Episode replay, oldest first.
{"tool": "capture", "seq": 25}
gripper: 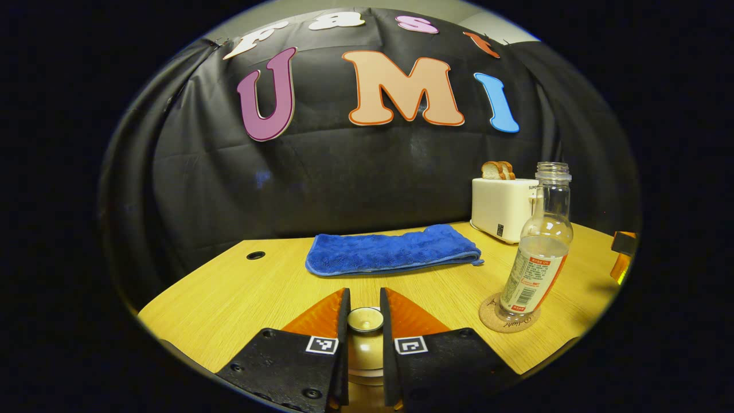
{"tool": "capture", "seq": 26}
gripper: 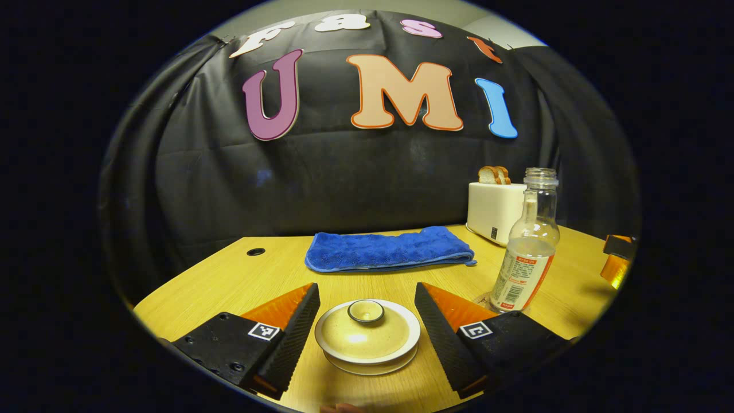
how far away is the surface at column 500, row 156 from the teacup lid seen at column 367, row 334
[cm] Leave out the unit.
67.4
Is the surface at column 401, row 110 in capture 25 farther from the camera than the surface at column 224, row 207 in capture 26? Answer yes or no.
no
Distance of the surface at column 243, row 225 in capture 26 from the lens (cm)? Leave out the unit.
52.2
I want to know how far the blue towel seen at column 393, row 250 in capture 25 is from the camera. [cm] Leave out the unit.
32.4
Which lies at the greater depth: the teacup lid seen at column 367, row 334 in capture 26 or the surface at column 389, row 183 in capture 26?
surface at column 389, row 183 in capture 26
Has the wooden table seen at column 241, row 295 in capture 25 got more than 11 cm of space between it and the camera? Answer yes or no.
yes
